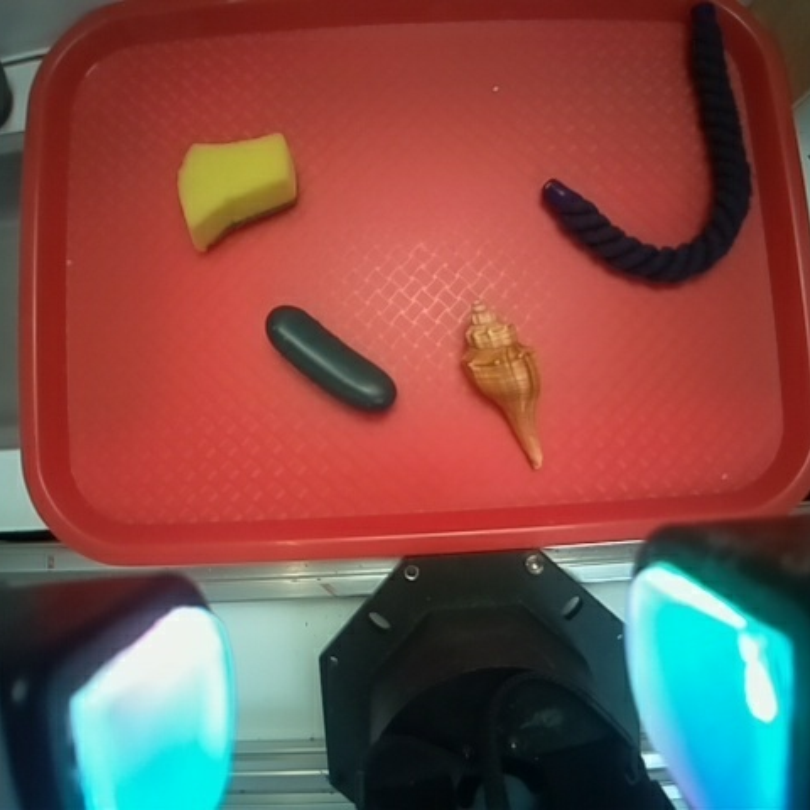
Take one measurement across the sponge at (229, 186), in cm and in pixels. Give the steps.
Physical size ~ 5.8 cm
Endpoints: (181, 203), (294, 165)
Size in the image = sqrt((294 - 181)**2 + (203 - 165)**2) = 119 px
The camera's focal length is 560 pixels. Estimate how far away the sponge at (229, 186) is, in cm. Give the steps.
Depth = focal length * physical size / size in the image = 560 * 5.8 / 119 = 27.3 cm
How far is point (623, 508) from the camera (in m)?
0.270
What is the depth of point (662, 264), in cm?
27.5
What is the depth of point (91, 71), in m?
0.277
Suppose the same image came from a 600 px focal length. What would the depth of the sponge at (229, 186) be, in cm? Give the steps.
Depth = focal length * physical size / size in the image = 600 * 5.8 / 119 = 29.2 cm
